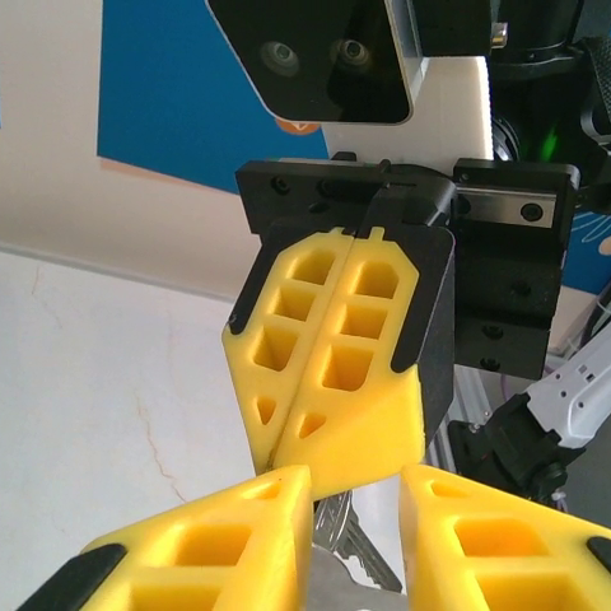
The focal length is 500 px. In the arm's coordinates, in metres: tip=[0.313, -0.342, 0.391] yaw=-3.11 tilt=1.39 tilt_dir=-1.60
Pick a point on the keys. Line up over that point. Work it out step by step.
Keys: at (345, 541)
Where the gripper would land: below the image
Gap right in the image ≈ 0.009 m
Gap up in the image ≈ 0.012 m
Image right, in the arm's axes = (cos(yaw), sin(yaw)) = (cos(-3.11), sin(-3.11)) = (-1.000, -0.032)
Image up, in the arm's axes = (-sin(yaw), cos(yaw)) = (0.032, -1.000)
Move = gap right × image right + gap up × image up = 0.009 × (-1.000, -0.032) + 0.012 × (0.032, -1.000) = (-0.009, -0.012) m
Goal = tip + move = (0.313, -0.342) + (-0.009, -0.012) = (0.304, -0.354) m
Length of the move = √((-0.009)² + (-0.012)²) = 0.015 m
Lined up already (within 0.02 m)? 0.015 < 0.02, so yes
